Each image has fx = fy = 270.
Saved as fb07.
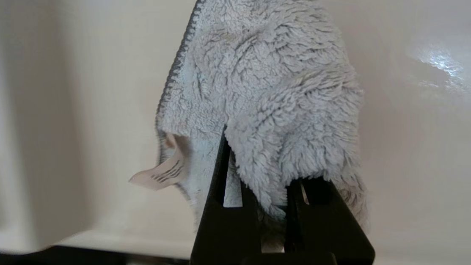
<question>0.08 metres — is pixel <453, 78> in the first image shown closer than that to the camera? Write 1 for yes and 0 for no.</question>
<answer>0</answer>
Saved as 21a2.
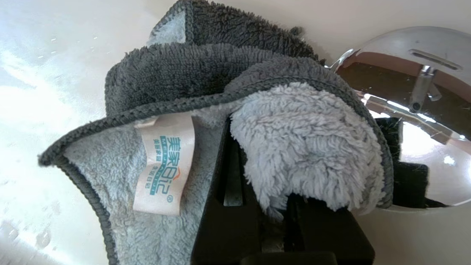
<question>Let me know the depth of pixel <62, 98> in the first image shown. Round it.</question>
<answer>0.23 metres.</answer>
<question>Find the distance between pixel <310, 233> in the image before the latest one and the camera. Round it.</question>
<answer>0.07 metres.</answer>
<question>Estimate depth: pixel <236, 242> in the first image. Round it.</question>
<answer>0.07 metres.</answer>
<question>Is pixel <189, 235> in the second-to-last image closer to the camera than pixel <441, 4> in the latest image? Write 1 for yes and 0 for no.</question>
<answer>0</answer>
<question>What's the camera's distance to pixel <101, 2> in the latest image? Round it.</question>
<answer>0.14 metres.</answer>
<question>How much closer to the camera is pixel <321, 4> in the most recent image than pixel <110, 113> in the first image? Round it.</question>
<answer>0.10 metres.</answer>
